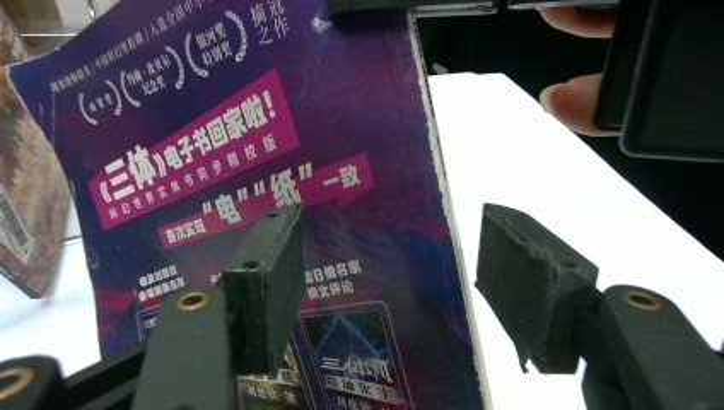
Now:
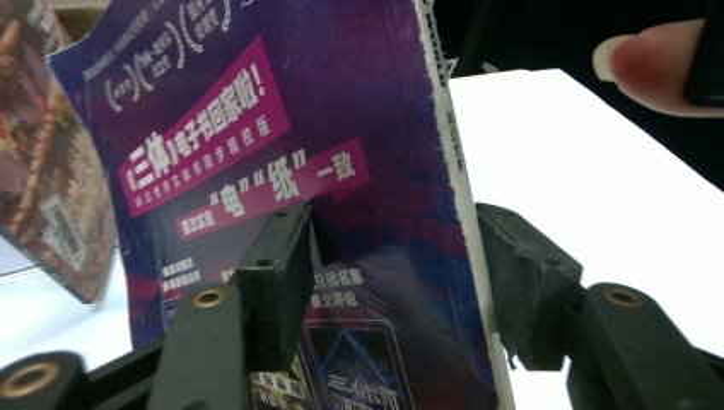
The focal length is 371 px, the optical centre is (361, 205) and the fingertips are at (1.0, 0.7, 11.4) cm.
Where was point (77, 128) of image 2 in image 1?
[21, 115]
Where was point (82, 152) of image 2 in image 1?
[27, 140]
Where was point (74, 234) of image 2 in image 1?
[21, 226]
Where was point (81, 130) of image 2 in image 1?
[25, 117]
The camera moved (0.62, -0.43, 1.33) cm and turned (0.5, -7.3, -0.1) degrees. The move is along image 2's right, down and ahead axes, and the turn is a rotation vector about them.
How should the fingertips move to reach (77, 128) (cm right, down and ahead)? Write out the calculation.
Match in image 1: (21, 115)
Lens distortion: small
With the camera's turn undone = (21, 115) rotated by (-0.5, 7.3, 0.1) degrees = (100, 127)
Disparity in x = 100 − 77 = 23 px
Pixels from centre = 100 − 361 = -261 px
Depth = (focal length × move right − pixels from centre × move ahead) ÷ disparity = (371 × 0.62 − (-261) × 1.33) ÷ 23 = (230.02 − (-347.13)) ÷ 23 = 577.15 ÷ 23 = 25.1 cm
Right of the camera ≈ -19.4 cm
Down from the camera ≈ -5.3 cm
Offset = (right, down, depth) − fingertips = (-19.4, -5.3, 25.1) − (1.0, 0.7, 11.4) = (-20.4, -6.0, 13.7) cm
Would closing now pinch that exact spot? no
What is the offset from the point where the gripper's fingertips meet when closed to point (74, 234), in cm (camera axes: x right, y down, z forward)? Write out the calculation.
Match in image 1: (21, 226)
Lens distortion: small
With the camera's turn undone = (21, 226) rotated by (-0.5, 7.3, 0.1) degrees = (99, 227)
Disparity in x = 99 − 74 = 25 px
Pixels from centre = 99 − 361 = -262 px
Depth = (focal length × move right − pixels from centre × move ahead) ÷ disparity = (371 × 0.62 − (-262) × 1.33) ÷ 25 = (230.02 − (-348.46)) ÷ 25 = 578.48 ÷ 25 = 23.1 cm
Right of the camera ≈ -18.1 cm
Down from the camera ≈ 1.8 cm
Offset = (right, down, depth) − fingertips = (-18.1, 1.8, 23.1) − (1.0, 0.7, 11.4) = (-19.1, 1.1, 11.7) cm
Would closing now pinch that exact spot? no
